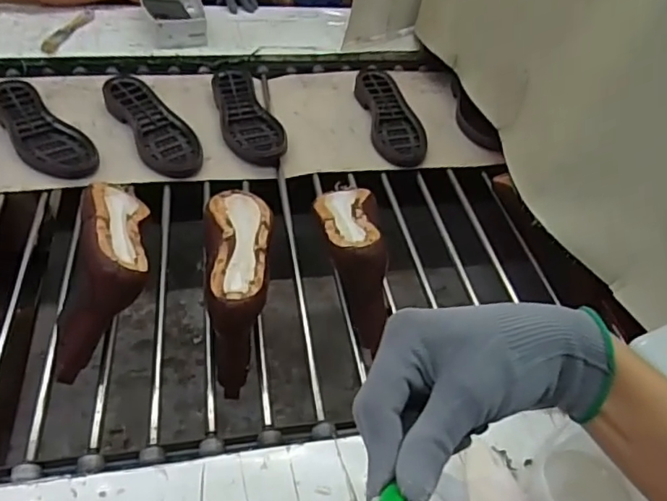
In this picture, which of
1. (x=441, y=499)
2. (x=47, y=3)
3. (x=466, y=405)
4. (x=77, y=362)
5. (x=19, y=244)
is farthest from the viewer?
(x=47, y=3)

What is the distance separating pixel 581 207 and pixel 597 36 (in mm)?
213

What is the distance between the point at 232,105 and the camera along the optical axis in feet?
3.375

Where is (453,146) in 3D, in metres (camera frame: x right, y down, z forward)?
(0.216, -0.186, 1.022)

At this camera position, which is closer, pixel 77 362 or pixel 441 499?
pixel 441 499

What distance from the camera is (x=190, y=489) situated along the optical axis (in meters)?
0.516

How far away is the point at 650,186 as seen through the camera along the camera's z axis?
648 mm

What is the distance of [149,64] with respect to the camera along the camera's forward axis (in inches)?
44.67

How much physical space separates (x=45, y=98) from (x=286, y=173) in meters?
0.474

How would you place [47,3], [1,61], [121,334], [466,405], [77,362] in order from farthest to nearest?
[47,3] → [1,61] → [121,334] → [77,362] → [466,405]

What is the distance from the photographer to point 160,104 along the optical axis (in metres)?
1.005

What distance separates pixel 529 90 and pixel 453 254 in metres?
0.266

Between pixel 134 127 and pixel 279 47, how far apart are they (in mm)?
379

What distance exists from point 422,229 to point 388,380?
61.7 centimetres

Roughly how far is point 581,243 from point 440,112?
46.1 centimetres

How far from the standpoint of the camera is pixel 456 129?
3.470 feet

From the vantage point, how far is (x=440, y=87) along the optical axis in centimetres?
116.4

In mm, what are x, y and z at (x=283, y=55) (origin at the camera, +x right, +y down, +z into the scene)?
(-104, -405, 1185)

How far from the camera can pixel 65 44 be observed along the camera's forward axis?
3.673ft

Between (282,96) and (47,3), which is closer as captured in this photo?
(282,96)

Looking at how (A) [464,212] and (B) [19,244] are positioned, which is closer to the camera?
(B) [19,244]

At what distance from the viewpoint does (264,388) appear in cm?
63.8

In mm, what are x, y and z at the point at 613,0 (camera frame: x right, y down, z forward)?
(339, -303, 693)
